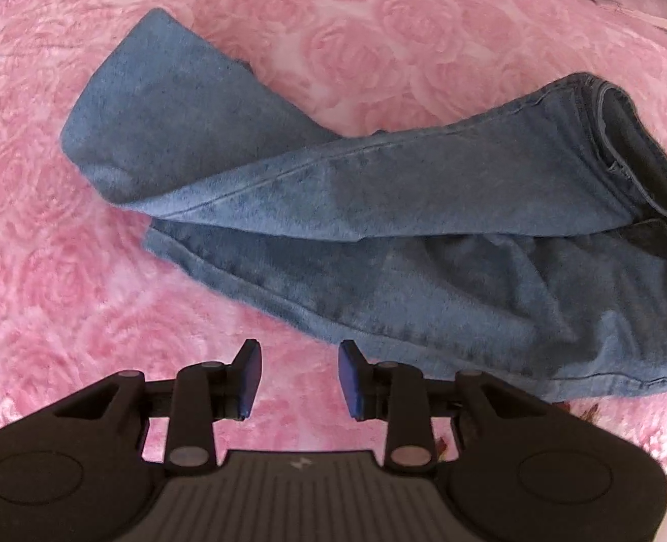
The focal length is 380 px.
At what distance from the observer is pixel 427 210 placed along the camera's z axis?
287mm

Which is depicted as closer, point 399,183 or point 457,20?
point 399,183

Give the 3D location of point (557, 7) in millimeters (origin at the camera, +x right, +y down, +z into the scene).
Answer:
(412, -454, 459)

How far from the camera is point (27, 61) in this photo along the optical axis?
37.7 centimetres

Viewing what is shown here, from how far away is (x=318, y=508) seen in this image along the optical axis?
0.165 feet

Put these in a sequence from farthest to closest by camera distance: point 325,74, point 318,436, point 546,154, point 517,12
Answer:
point 517,12, point 325,74, point 546,154, point 318,436

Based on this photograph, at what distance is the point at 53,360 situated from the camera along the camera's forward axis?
0.270m

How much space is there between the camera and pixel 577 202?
0.304 m

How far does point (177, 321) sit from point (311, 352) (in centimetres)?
11.3

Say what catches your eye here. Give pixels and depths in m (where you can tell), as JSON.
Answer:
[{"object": "pink rose-patterned blanket", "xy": [28, 216], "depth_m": 0.309}, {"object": "waistband", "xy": [623, 135]}]

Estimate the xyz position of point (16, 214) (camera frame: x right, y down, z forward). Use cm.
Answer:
(-35.1, -6.1, 30.9)

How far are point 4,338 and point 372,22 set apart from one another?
560 mm

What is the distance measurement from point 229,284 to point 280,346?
6.5cm

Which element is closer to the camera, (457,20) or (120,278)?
(120,278)

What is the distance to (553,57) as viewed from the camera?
418mm

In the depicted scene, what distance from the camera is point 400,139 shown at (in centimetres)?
30.3

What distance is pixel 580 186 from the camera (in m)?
0.308

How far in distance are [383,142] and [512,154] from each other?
0.446 ft
